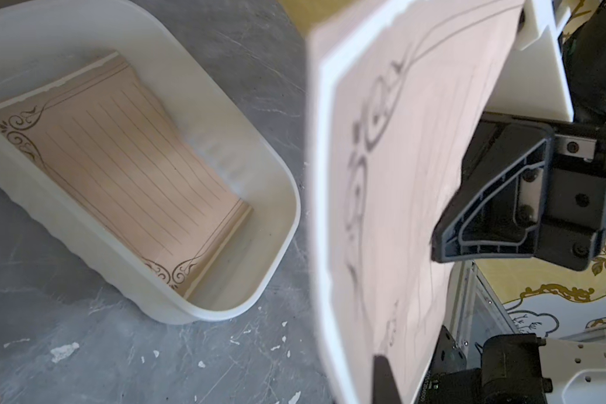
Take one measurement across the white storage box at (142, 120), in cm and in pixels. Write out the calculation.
Actual size ≈ 17.0 cm
Edges: (48, 229), (195, 61)
Size in pixels = √((195 - 48)² + (229 - 61)²) = 223 px
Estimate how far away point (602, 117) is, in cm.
22.4
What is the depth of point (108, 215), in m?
0.297
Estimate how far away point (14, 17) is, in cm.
25.1
